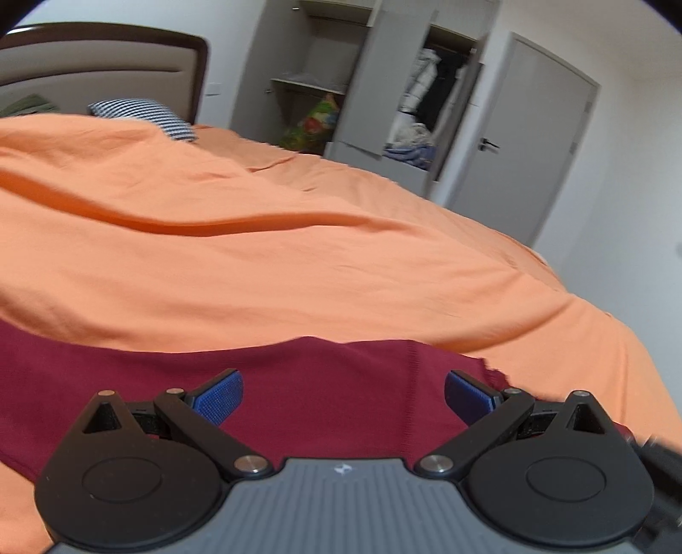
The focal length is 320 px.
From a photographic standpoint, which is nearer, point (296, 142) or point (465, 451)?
point (465, 451)

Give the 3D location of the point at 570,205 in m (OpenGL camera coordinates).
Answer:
(1.952, 0.782, -2.185)

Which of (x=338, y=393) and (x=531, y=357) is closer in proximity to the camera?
(x=338, y=393)

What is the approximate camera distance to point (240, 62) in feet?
6.14

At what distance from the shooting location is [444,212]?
134.2 centimetres

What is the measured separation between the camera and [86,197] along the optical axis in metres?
0.27

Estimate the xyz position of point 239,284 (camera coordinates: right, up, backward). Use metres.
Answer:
(-0.109, 0.011, -0.316)

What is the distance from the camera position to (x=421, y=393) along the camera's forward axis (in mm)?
253

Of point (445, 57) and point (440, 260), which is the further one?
point (445, 57)

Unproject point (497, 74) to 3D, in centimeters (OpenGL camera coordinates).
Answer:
(120.8, 176.2, -187.1)

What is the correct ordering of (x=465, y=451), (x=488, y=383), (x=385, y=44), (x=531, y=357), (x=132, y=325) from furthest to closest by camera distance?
(x=385, y=44), (x=531, y=357), (x=488, y=383), (x=132, y=325), (x=465, y=451)

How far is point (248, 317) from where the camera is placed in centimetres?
27.9

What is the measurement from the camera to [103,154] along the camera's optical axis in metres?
0.44

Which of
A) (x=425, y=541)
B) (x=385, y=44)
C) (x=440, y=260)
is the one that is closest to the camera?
(x=425, y=541)

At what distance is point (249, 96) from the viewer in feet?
7.25

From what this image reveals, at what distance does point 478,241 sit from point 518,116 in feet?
5.83

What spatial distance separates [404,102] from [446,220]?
65.46 inches

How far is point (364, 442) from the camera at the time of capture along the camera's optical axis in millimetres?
201

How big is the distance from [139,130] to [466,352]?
77.8 cm

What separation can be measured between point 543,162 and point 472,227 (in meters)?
1.62

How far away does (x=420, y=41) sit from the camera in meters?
1.88

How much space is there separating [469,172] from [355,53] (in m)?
1.64

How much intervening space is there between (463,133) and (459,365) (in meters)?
2.49
